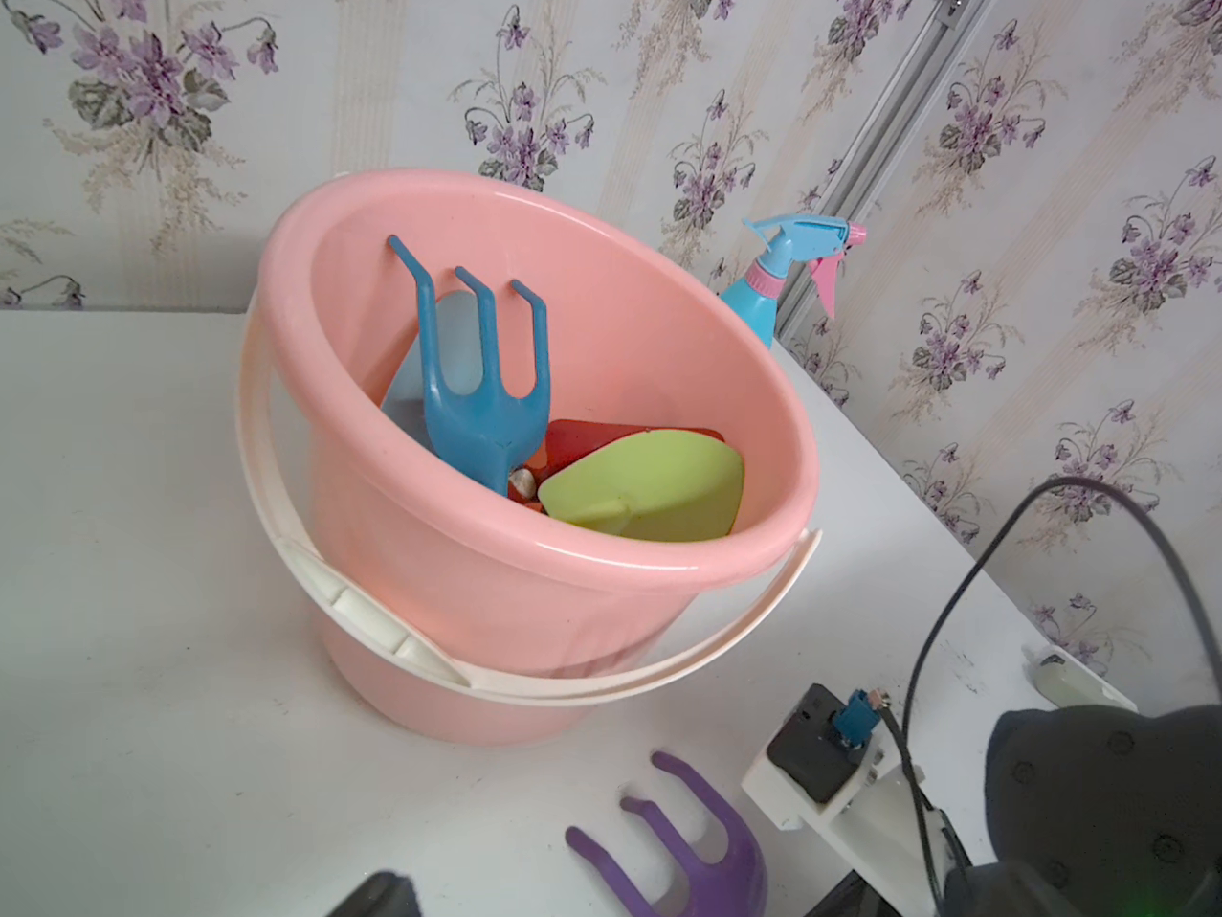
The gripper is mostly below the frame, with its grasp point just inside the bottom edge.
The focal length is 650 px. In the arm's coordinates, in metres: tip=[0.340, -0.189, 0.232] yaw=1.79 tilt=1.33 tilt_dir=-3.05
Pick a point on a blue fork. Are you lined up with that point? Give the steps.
Blue fork: pixel (481, 402)
Going straight down, the gripper lands: below the picture
Offset right in the picture ≈ -0.064 m
Offset up in the picture ≈ 0.213 m
Picture right, in the arm's axes = (cos(yaw), sin(yaw)) = (cos(1.79), sin(1.79)) = (-0.217, 0.976)
Picture up, in the arm's axes = (-sin(yaw), cos(yaw)) = (-0.976, -0.217)
Move = offset right × picture right + offset up × picture up = -0.064 × (-0.217, 0.976) + 0.213 × (-0.976, -0.217) = (-0.194, -0.109) m
Target = tip + move = (0.340, -0.189) + (-0.194, -0.109) = (0.146, -0.298) m
Length of the move = √((-0.194)² + (-0.109)²) = 0.223 m
Lined up (within 0.02 m)? 0.223 ≥ 0.02, so no
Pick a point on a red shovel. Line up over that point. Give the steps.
Red shovel: pixel (590, 440)
Going straight down, the gripper lands: below the picture
Offset right in the picture ≈ -0.011 m
Offset up in the picture ≈ 0.238 m
Picture right, in the arm's axes = (cos(yaw), sin(yaw)) = (cos(1.79), sin(1.79)) = (-0.217, 0.976)
Picture up, in the arm's axes = (-sin(yaw), cos(yaw)) = (-0.976, -0.217)
Move = offset right × picture right + offset up × picture up = -0.011 × (-0.217, 0.976) + 0.238 × (-0.976, -0.217) = (-0.230, -0.062) m
Target = tip + move = (0.340, -0.189) + (-0.230, -0.062) = (0.110, -0.251) m
Length of the move = √((-0.230)² + (-0.062)²) = 0.238 m
Lined up before the move (within 0.02 m)? 0.238 ≥ 0.02, so no
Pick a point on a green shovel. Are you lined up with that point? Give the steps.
Green shovel: pixel (650, 486)
Going straight down, the gripper lands: below the picture
Offset right in the picture ≈ 0.020 m
Offset up in the picture ≈ 0.208 m
Picture right, in the arm's axes = (cos(yaw), sin(yaw)) = (cos(1.79), sin(1.79)) = (-0.217, 0.976)
Picture up, in the arm's axes = (-sin(yaw), cos(yaw)) = (-0.976, -0.217)
Move = offset right × picture right + offset up × picture up = 0.020 × (-0.217, 0.976) + 0.208 × (-0.976, -0.217) = (-0.207, -0.026) m
Target = tip + move = (0.340, -0.189) + (-0.207, -0.026) = (0.133, -0.215) m
Length of the move = √((-0.207)² + (-0.026)²) = 0.209 m
Lined up (within 0.02 m)? 0.209 ≥ 0.02, so no
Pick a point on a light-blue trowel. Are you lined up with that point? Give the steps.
Light-blue trowel: pixel (406, 381)
Going straight down, the gripper lands: below the picture
Offset right in the picture ≈ -0.097 m
Offset up in the picture ≈ 0.215 m
Picture right, in the arm's axes = (cos(yaw), sin(yaw)) = (cos(1.79), sin(1.79)) = (-0.217, 0.976)
Picture up, in the arm's axes = (-sin(yaw), cos(yaw)) = (-0.976, -0.217)
Move = offset right × picture right + offset up × picture up = -0.097 × (-0.217, 0.976) + 0.215 × (-0.976, -0.217) = (-0.189, -0.141) m
Target = tip + move = (0.340, -0.189) + (-0.189, -0.141) = (0.151, -0.330) m
Length of the move = √((-0.189)² + (-0.141)²) = 0.236 m
Lined up (within 0.02 m)? 0.236 ≥ 0.02, so no
